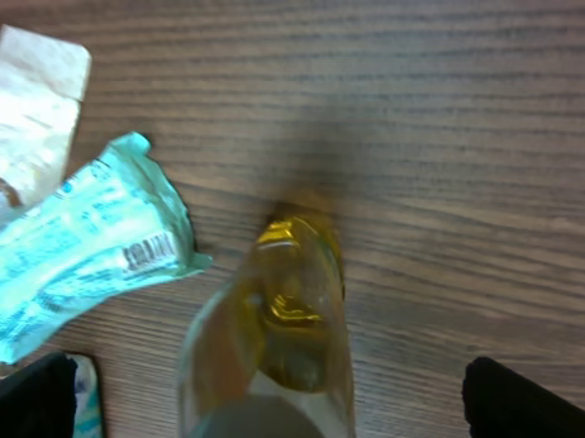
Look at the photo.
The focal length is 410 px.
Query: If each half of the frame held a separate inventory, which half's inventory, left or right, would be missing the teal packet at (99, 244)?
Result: Right
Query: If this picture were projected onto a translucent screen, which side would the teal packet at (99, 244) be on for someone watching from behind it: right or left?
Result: Right
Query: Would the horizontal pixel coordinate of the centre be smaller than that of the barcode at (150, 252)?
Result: No
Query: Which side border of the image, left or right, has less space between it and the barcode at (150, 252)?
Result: Left
